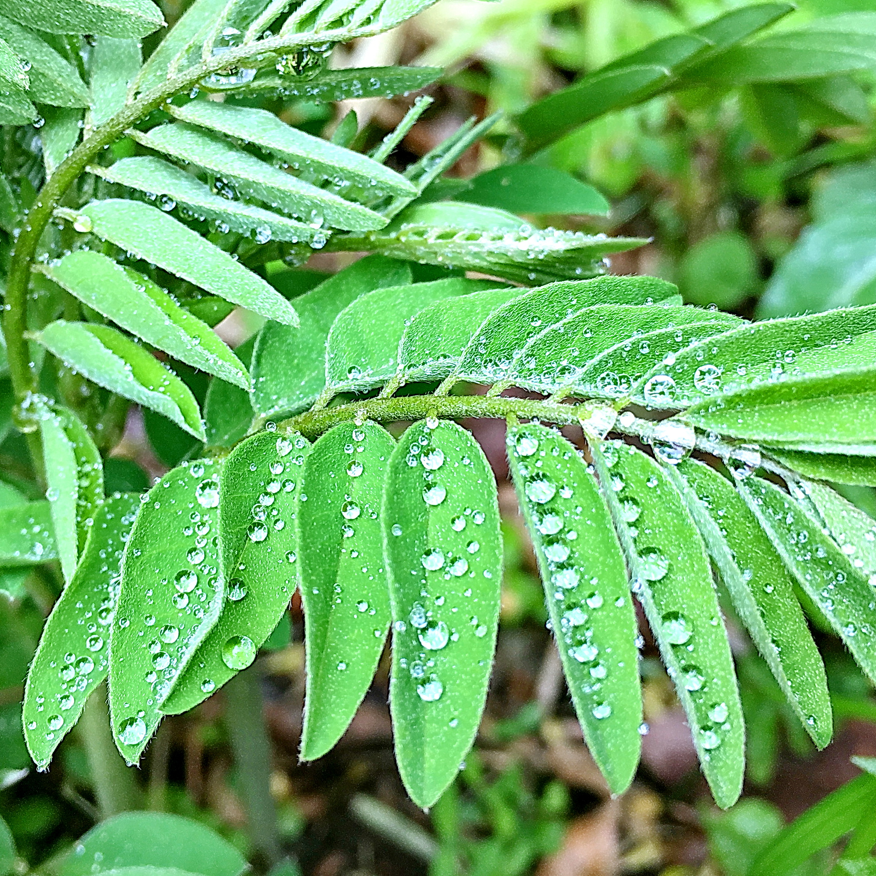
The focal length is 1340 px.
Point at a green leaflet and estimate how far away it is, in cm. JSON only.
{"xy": [440, 599], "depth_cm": 10.9}
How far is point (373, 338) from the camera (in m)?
0.129
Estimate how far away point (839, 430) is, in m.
0.106
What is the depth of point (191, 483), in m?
0.126
